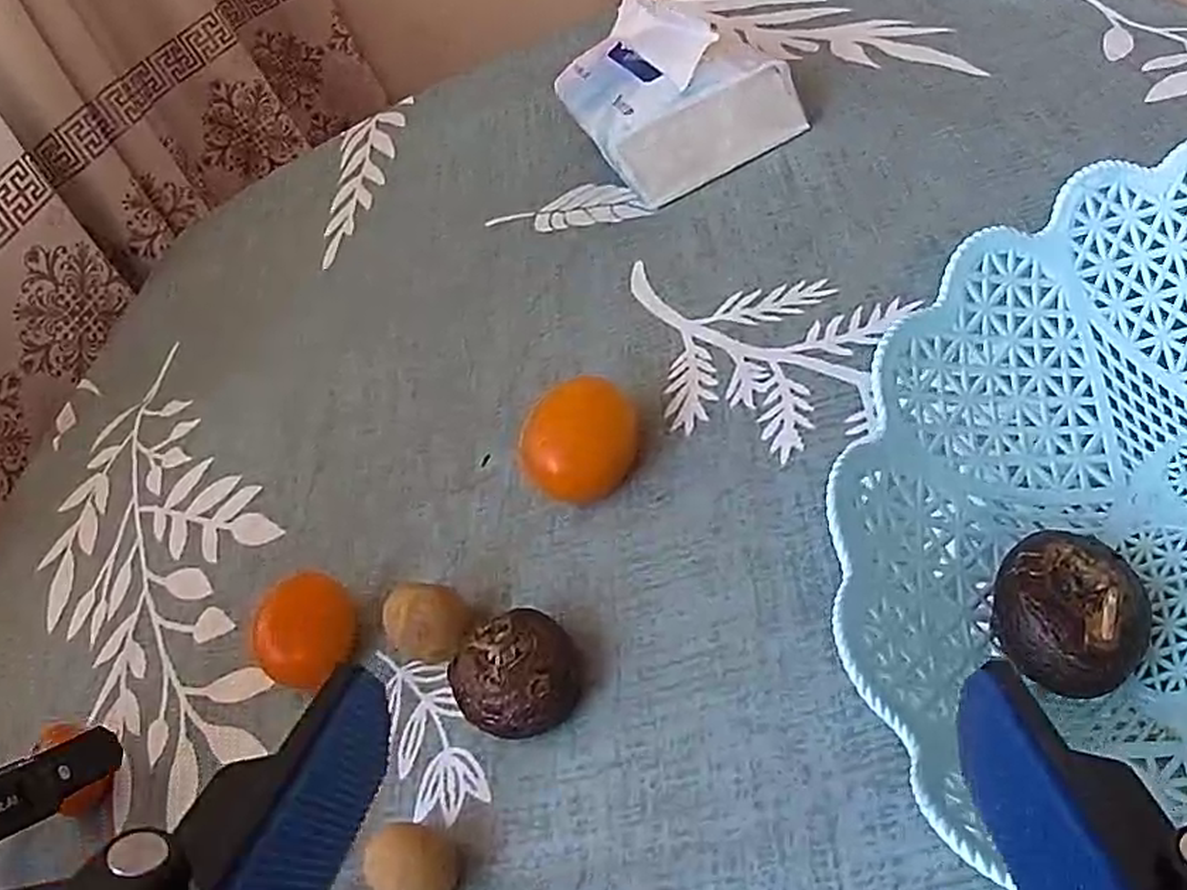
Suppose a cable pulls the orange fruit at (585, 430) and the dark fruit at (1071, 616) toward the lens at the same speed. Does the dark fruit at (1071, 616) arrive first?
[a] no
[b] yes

[b]

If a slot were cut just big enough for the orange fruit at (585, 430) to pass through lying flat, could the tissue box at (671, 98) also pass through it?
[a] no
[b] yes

[a]

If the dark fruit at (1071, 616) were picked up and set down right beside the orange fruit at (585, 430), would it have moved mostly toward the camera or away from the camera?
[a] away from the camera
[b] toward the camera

[a]

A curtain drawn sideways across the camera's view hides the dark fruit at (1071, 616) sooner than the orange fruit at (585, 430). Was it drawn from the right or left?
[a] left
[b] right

[b]

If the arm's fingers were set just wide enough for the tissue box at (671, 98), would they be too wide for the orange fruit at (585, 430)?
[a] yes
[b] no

[a]

